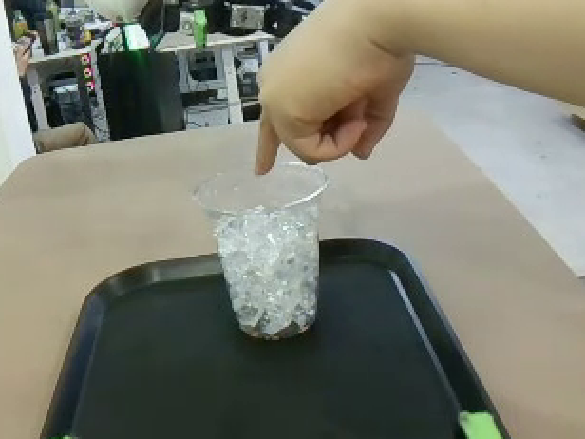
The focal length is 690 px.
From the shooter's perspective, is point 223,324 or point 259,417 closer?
point 259,417

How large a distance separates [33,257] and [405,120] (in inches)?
20.14

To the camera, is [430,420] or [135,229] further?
[135,229]

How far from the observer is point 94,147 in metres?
1.01

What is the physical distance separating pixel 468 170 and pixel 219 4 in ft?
1.03

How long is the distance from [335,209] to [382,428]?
0.33 metres

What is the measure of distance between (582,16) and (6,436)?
0.41 m

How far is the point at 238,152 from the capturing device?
887 millimetres

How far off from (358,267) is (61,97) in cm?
339.0

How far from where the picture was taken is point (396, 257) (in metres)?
0.55

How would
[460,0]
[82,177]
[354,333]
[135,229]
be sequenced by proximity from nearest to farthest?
[460,0], [354,333], [135,229], [82,177]

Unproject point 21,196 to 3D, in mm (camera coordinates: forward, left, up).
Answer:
(850, 350, 30)

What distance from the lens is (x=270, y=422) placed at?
1.325ft

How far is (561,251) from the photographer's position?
2.45 m

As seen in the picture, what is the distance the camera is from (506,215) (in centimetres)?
62.2

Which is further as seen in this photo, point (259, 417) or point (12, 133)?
point (12, 133)

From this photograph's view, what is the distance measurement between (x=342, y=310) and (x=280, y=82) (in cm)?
19.4

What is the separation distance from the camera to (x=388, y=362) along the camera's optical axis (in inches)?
17.50

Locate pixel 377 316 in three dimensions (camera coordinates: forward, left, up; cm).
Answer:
(49.7, -6.2, -7.0)

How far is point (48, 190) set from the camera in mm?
854

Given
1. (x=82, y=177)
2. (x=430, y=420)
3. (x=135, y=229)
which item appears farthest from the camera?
(x=82, y=177)

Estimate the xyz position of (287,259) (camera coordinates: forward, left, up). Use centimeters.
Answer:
(46.1, 0.3, -2.7)

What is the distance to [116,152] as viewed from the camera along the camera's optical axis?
0.97 metres
